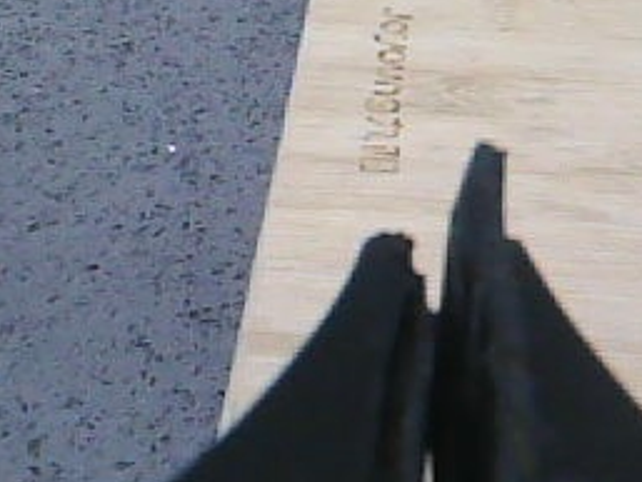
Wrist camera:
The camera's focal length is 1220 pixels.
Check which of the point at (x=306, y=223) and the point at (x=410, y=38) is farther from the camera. the point at (x=410, y=38)
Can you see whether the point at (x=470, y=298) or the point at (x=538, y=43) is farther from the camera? the point at (x=538, y=43)
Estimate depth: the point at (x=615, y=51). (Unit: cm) 34.2 cm
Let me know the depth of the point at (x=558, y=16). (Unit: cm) 35.4 cm
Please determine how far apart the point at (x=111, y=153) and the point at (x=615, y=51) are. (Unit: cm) 14.4 cm
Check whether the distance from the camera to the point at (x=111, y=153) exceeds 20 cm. yes
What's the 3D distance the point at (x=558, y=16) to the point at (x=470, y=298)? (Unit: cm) 25.7 cm
